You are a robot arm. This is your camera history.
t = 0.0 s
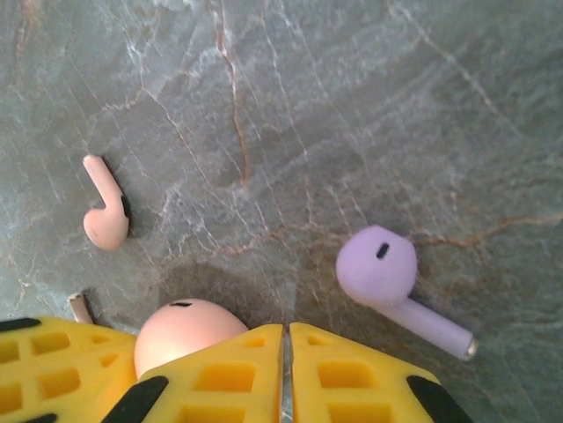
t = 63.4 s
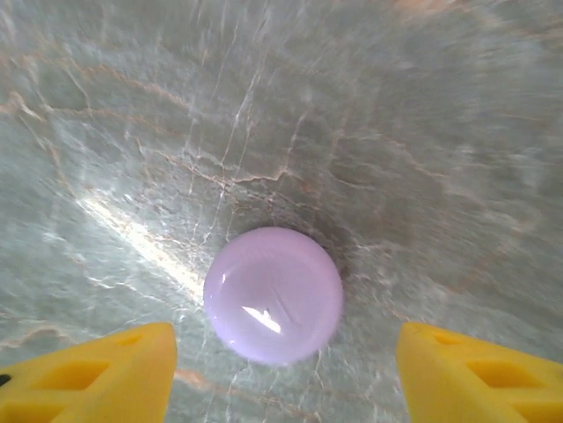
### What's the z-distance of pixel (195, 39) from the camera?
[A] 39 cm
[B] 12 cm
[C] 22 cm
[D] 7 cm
B

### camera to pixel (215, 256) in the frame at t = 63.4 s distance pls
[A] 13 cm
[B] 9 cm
A

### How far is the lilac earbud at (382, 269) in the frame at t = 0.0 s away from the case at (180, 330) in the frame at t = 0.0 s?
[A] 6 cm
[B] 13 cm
A

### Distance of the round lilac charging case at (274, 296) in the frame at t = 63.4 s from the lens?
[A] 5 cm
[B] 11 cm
B

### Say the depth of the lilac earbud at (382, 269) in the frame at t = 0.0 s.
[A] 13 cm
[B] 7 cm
B

